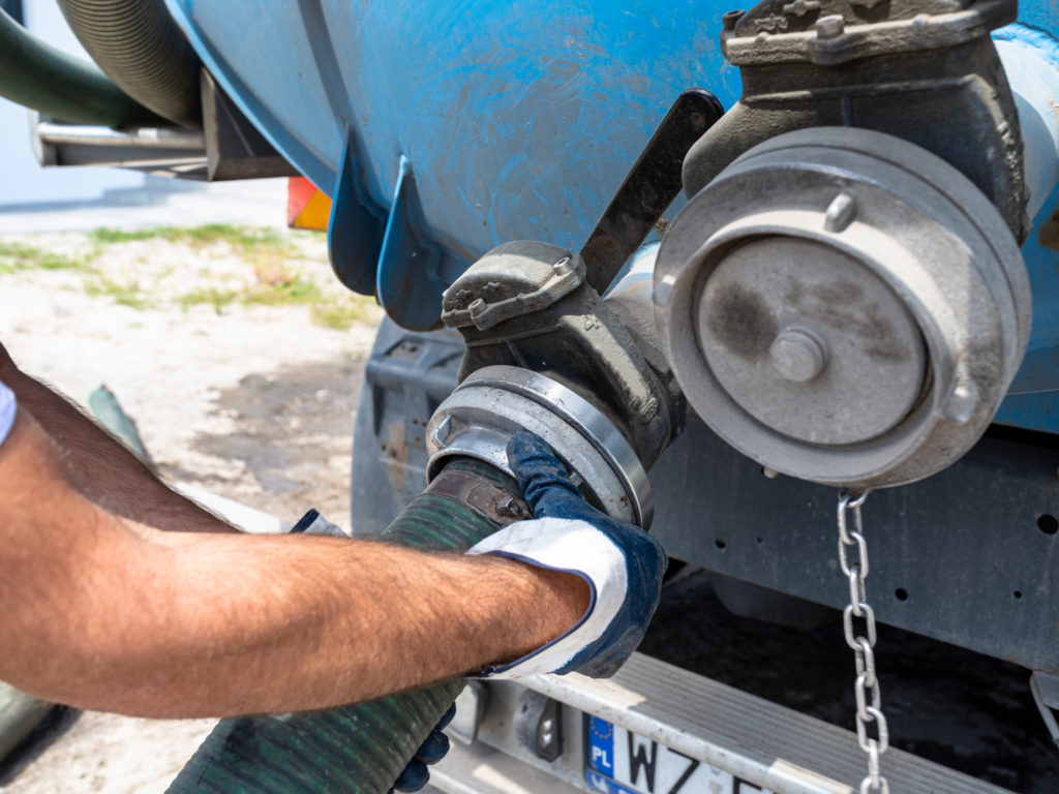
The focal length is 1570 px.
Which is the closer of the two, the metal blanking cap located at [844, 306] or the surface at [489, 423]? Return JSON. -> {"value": "metal blanking cap located at [844, 306]"}
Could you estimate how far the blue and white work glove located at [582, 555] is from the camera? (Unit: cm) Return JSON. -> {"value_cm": 83.0}
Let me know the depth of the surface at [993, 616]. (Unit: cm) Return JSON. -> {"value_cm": 100.1}
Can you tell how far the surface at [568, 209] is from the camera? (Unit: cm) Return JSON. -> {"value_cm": 99.2}
